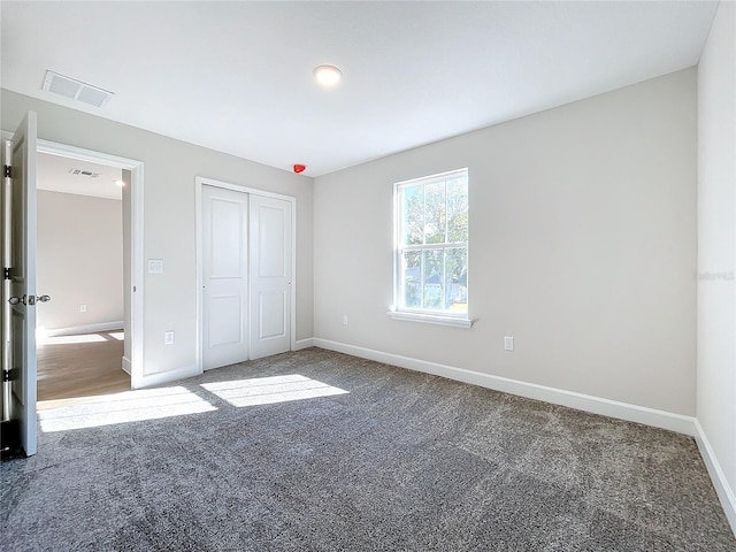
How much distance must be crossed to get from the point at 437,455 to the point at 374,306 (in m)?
2.25

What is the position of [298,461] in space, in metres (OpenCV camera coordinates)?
(-0.41, 1.10, 1.97)

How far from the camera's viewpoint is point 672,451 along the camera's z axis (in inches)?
80.9

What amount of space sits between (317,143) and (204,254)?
5.77 feet

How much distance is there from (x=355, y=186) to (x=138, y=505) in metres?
3.67

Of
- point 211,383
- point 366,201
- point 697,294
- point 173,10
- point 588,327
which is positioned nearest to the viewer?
point 173,10

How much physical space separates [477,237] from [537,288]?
0.71 metres

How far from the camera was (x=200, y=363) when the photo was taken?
3.65 metres

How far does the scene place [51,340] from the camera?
5246mm

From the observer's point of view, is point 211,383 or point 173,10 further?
point 211,383

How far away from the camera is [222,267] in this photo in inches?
154

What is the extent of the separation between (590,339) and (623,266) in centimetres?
61

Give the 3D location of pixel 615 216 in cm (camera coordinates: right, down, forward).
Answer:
(186, -45, 251)

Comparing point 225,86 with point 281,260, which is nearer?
point 225,86

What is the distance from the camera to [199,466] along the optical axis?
192 centimetres

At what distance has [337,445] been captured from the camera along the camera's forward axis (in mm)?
2156

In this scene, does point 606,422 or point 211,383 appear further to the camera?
point 211,383

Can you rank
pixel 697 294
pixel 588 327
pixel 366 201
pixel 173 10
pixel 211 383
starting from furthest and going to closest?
1. pixel 366 201
2. pixel 211 383
3. pixel 588 327
4. pixel 697 294
5. pixel 173 10

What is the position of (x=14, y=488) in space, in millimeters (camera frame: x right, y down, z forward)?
(-1818, 1091, 1714)

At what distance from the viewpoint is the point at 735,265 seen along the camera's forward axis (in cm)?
149

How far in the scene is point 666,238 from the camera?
233 centimetres

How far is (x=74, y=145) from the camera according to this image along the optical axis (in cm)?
281

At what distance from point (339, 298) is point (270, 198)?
161cm
